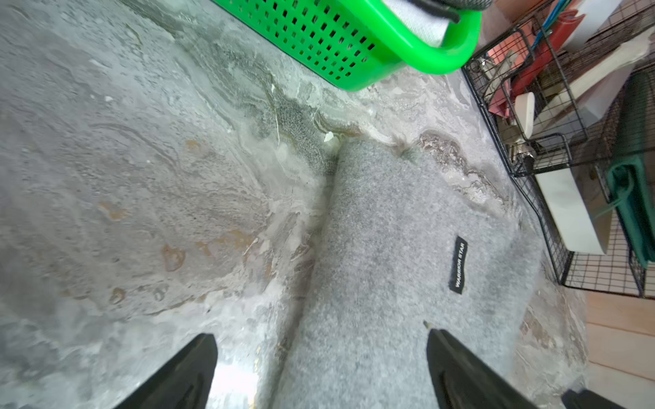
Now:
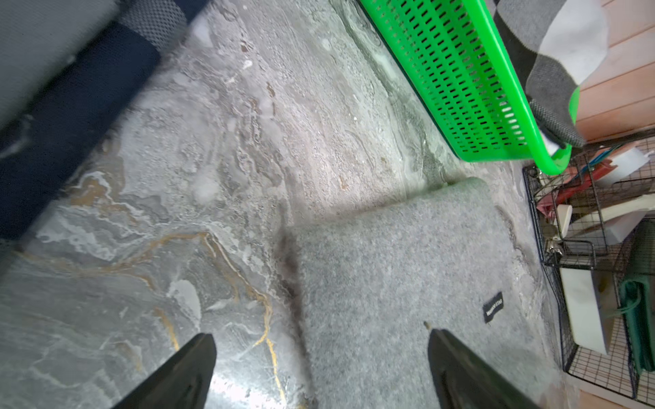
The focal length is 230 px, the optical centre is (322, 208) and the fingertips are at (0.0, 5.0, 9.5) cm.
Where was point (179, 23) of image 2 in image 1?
out of view
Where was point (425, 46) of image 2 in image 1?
out of view
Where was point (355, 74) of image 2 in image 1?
[86, 24]
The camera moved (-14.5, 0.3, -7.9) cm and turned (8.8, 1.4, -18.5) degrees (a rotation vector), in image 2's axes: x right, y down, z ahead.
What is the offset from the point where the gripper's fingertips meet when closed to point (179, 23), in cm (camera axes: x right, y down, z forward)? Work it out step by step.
Same point in image 1: out of view, so can't triangulate
Depth by eye: about 14.6 cm
Right of the camera: about -9.1 cm
Down from the camera: about -11.0 cm
From the fingertips = (right, down, depth) - fingertips = (-9.1, -11.0, 14.6) - (0.0, 5.0, 9.5) = (-9.1, -16.0, 5.1) cm
Between the fingers? no
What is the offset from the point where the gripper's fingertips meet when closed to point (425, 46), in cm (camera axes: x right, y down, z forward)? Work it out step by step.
Same point in image 1: out of view, so can't triangulate
Depth by eye: about 22.9 cm
Right of the camera: about 10.3 cm
Down from the camera: about -15.1 cm
From the fingertips = (right, down, depth) - fingertips = (10.3, -15.1, 22.9) - (0.0, 5.0, 9.5) = (10.3, -20.1, 13.4) cm
Between the fingers? no
